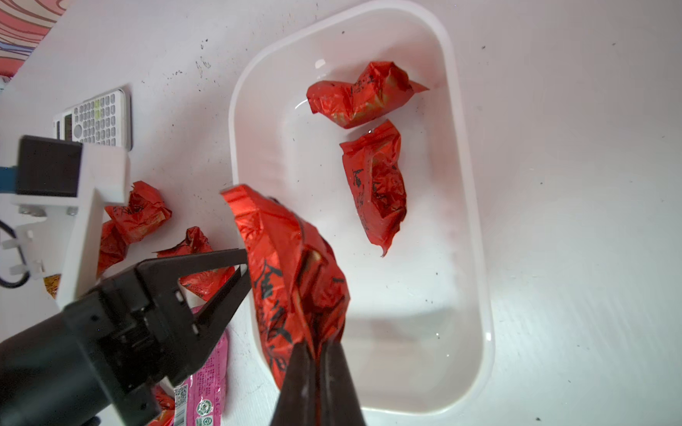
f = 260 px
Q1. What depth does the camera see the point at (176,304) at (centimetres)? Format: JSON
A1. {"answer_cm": 15.3}

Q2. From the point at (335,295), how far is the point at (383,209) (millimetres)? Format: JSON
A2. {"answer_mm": 103}

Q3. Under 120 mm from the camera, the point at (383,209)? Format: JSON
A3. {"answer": false}

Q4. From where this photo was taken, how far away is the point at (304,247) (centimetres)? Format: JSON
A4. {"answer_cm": 9.6}

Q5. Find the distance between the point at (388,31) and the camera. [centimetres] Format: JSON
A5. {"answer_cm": 19.3}

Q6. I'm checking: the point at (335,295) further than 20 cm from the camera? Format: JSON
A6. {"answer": false}

